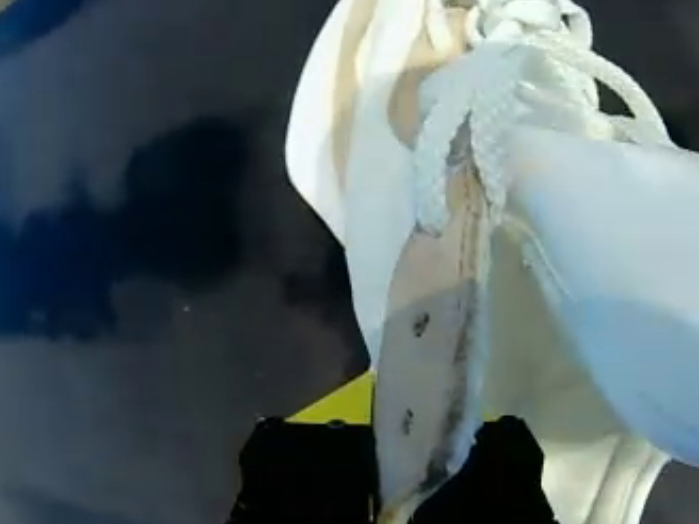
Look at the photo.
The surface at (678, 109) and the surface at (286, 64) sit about 23 centimeters from each other.
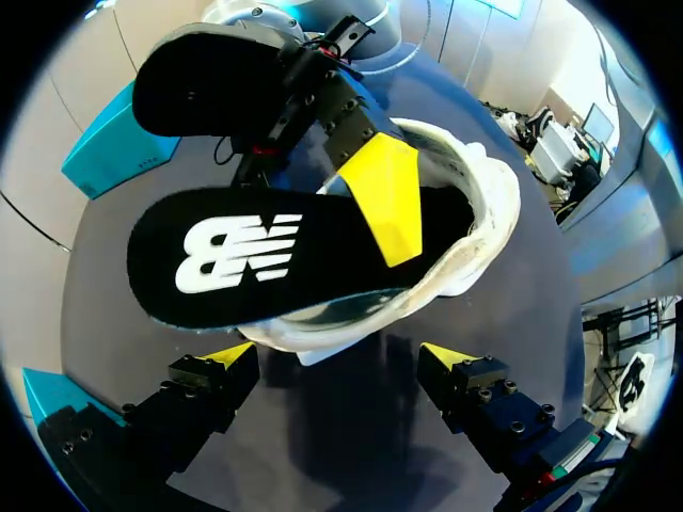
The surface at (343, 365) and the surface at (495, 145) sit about 42 centimeters from each other.
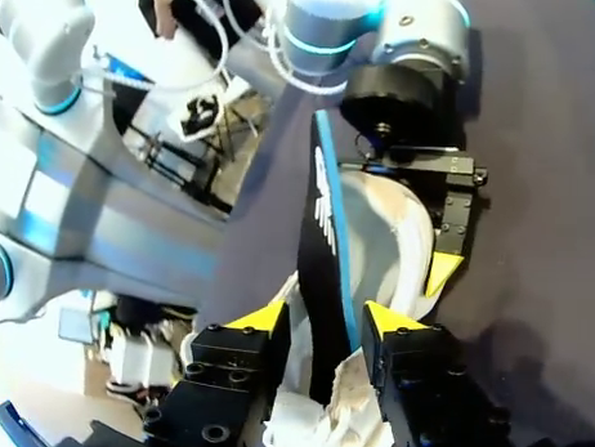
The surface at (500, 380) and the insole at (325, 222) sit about 19 centimeters from each other.
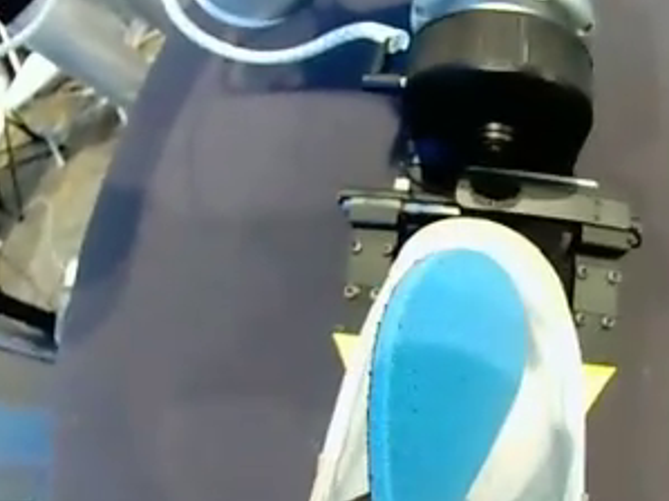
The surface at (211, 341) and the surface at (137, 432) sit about 8 centimeters from each other.
